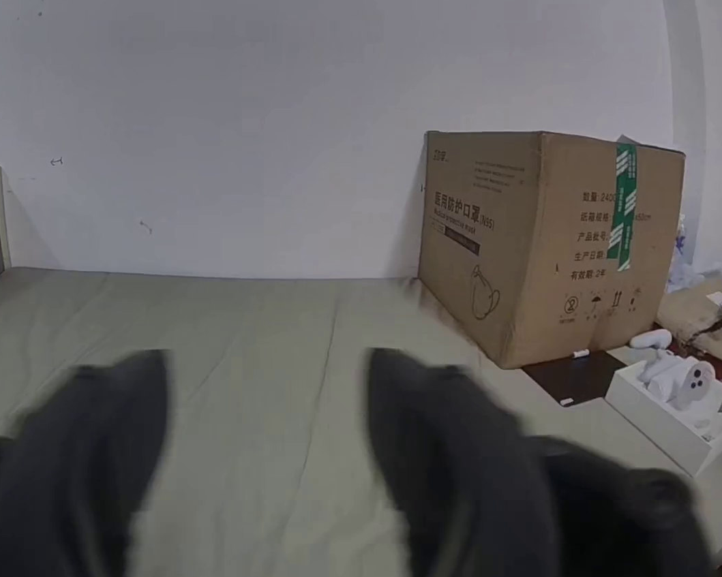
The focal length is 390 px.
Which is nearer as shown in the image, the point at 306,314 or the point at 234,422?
the point at 234,422

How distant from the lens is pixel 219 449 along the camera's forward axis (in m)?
0.539

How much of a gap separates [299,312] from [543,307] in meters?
0.598

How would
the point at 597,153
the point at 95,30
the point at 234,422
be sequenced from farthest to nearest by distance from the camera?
1. the point at 95,30
2. the point at 597,153
3. the point at 234,422

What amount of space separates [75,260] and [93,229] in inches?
5.61

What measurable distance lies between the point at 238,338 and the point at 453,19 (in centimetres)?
119.7

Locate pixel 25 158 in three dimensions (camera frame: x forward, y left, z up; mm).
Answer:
(911, 1132, 393)

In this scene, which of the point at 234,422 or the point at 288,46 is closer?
the point at 234,422

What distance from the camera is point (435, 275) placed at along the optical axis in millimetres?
1213

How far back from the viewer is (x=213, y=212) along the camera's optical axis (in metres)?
1.143

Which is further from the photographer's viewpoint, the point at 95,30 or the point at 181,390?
the point at 95,30

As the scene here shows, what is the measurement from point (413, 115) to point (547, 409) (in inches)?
36.99

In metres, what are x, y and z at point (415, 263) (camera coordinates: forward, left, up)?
(1.364, -0.192, 0.081)

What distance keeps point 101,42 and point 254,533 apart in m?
1.349

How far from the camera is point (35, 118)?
87.3cm

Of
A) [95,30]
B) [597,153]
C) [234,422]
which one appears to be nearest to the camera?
[234,422]

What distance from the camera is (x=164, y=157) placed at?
3.420 feet

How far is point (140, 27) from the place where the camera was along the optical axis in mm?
863

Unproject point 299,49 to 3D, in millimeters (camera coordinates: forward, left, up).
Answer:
(1015, 162, 727)

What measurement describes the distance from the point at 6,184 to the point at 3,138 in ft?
0.569

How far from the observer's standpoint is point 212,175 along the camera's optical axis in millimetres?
1100

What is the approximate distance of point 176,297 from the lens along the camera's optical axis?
101.8cm

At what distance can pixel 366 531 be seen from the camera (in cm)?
44.6
